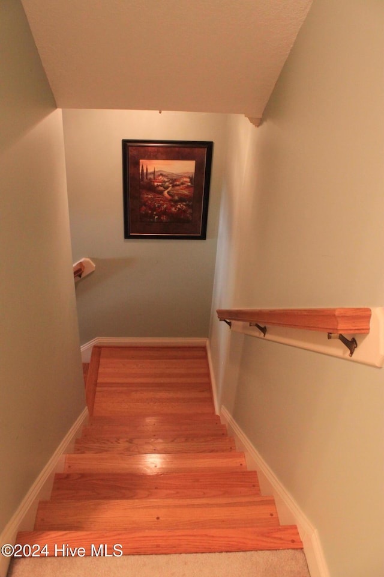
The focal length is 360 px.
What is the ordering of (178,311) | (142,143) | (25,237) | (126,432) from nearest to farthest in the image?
(25,237), (126,432), (142,143), (178,311)

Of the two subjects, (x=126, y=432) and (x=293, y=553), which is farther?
(x=126, y=432)

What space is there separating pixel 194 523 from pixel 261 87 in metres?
1.90

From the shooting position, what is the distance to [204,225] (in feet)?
12.0

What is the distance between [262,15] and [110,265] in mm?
2809

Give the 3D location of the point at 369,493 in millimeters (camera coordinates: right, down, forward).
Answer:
(444, 510, 904)

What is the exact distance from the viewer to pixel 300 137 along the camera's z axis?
1.34m

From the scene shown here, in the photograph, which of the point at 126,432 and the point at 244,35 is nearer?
the point at 244,35

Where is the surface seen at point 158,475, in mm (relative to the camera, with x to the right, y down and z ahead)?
(-170, 953, 1846)

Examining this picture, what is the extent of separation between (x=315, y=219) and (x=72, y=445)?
75.4 inches

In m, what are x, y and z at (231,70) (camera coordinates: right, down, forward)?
(0.17, -0.95, 1.58)

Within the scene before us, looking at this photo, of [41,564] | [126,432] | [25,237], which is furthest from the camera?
[126,432]

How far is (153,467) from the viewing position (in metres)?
2.00

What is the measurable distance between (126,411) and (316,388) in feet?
8.19

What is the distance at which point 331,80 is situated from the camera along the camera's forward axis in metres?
1.08

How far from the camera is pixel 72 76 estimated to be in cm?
159

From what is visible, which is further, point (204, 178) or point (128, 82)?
point (204, 178)

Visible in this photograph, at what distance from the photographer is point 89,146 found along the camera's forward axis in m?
3.26

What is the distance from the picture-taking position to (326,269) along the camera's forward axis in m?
1.12

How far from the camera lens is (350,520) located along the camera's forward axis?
1000 mm

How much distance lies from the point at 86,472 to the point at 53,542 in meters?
0.67

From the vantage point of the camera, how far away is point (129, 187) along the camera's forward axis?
3.43m

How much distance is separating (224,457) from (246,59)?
6.54ft
